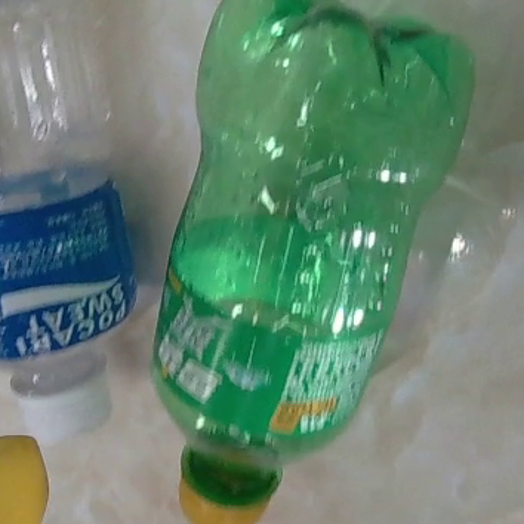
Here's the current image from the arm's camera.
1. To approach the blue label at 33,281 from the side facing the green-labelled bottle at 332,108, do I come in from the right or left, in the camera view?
Right
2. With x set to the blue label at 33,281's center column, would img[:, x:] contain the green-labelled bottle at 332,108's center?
Yes
